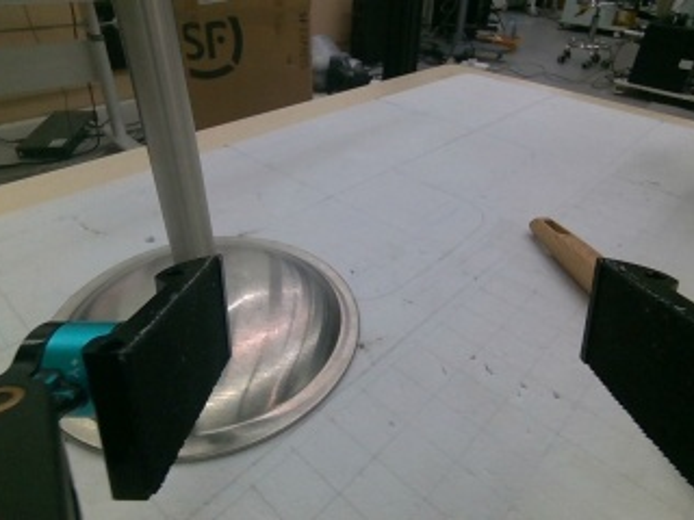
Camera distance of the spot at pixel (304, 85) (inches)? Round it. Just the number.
77

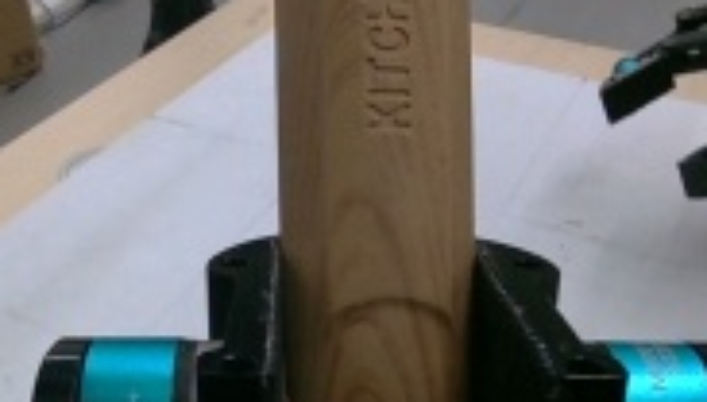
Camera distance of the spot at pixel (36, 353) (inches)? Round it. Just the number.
16

